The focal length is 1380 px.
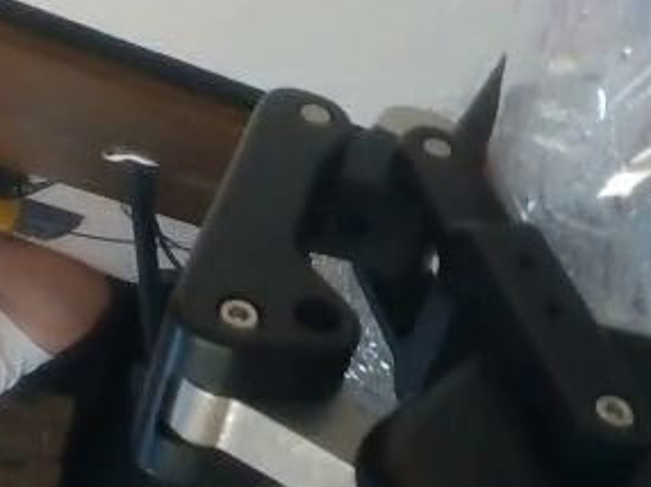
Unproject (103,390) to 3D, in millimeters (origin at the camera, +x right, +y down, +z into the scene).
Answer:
(-547, 364, 3453)

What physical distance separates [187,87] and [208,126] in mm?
49

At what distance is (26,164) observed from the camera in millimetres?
1185

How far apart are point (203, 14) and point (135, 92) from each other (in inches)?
11.64

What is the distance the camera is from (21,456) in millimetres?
3400

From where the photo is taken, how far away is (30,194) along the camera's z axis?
51.85 inches

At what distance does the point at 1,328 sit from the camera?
1.904m

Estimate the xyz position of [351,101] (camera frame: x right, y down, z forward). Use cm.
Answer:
(1.3, -6.8, 66.1)

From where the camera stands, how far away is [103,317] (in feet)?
6.247

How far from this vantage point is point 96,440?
346.7 centimetres

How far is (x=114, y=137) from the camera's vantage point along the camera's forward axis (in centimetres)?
100.9

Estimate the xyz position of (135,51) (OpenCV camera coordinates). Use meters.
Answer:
(-0.115, -0.117, 0.863)

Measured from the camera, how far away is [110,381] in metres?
3.458

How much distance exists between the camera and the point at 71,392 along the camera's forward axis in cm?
343.0
